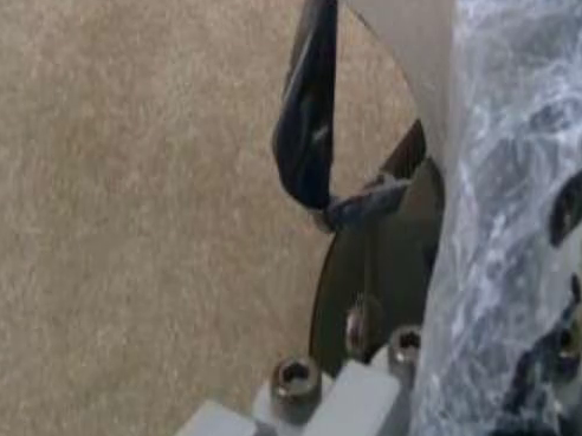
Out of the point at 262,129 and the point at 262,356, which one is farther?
the point at 262,129

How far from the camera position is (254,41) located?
1.576 ft

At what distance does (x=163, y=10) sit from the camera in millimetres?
481

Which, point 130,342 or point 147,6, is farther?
point 147,6

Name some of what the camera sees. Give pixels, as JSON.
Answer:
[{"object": "bag", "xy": [523, 169]}]

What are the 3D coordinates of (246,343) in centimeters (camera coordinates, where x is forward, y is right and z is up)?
(40.3, -2.8, -6.3)

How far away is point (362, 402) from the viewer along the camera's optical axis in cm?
8.7

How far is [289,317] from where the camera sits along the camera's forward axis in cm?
41.1

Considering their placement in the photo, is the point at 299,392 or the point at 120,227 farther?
the point at 120,227

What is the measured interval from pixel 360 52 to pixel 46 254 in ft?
0.855

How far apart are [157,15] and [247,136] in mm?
106

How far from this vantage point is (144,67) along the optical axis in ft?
1.514

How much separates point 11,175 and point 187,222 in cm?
11.6

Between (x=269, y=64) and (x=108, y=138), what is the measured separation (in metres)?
0.127

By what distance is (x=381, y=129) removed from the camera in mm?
464

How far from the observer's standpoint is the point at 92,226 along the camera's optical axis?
0.418 metres

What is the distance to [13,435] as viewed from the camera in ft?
1.217

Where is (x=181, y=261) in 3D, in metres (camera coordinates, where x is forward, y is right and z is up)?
(0.417, -0.073, -0.022)
